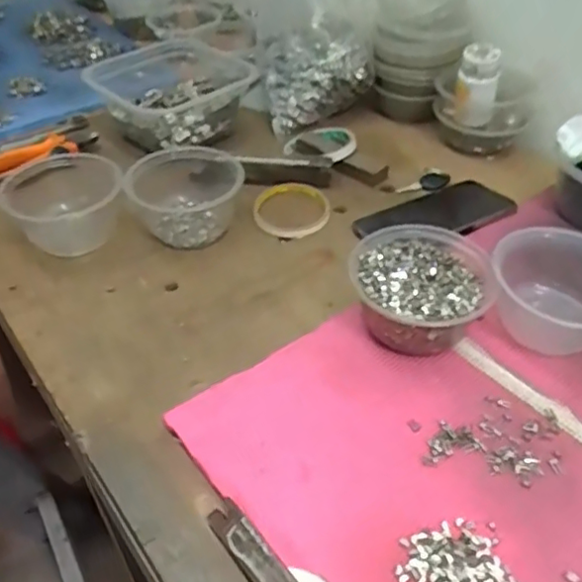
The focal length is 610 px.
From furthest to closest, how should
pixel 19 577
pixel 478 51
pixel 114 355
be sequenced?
pixel 19 577, pixel 478 51, pixel 114 355

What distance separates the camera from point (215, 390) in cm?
47.2

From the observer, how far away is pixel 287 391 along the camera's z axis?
474 mm

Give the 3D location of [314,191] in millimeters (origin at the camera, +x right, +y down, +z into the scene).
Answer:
(26, -112, 683)

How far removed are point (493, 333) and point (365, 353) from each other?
0.11 meters

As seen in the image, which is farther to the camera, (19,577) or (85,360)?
(19,577)

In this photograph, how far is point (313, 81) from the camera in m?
0.77

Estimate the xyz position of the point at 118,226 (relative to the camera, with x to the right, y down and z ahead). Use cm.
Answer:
(-19.0, -7.1, 66.9)

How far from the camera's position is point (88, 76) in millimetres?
766

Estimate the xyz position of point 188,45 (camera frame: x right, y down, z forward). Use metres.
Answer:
(-0.139, -0.334, 0.827)

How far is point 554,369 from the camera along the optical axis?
484 millimetres

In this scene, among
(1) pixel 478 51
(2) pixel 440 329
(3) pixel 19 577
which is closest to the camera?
(2) pixel 440 329

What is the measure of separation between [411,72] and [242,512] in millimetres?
588

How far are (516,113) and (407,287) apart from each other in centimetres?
35.8

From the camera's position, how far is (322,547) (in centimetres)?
38.0

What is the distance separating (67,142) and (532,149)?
0.55 meters

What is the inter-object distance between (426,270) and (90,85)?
20.16 inches

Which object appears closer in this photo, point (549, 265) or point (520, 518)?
point (520, 518)

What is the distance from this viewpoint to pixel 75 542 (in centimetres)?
106.8

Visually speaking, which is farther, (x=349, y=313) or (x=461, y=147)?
(x=461, y=147)

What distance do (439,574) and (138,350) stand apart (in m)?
0.29

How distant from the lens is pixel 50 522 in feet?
3.19

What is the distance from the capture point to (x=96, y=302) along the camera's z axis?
0.56 metres
